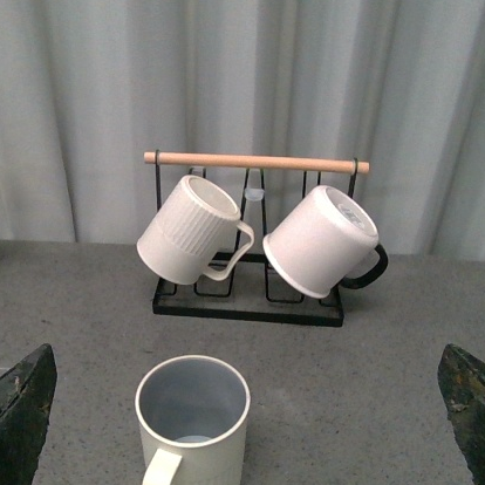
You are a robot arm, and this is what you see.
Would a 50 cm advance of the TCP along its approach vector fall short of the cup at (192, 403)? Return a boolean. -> false
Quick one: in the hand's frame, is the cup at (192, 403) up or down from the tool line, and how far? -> down 23.5 cm
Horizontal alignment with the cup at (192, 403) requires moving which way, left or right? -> left
